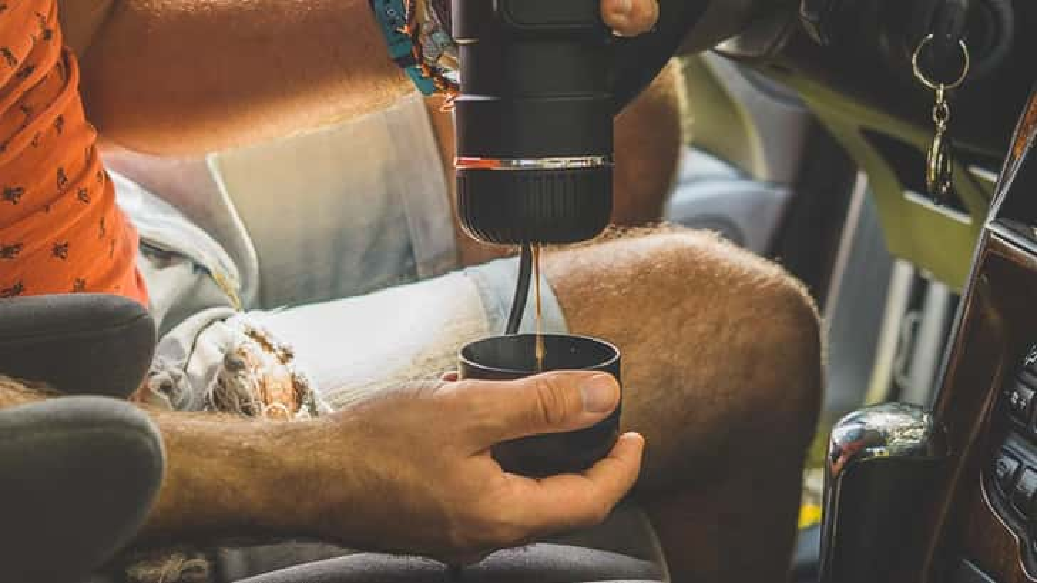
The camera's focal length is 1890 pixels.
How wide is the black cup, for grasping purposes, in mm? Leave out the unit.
68
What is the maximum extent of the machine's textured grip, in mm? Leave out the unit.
65
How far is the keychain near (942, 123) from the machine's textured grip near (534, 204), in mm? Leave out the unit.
228
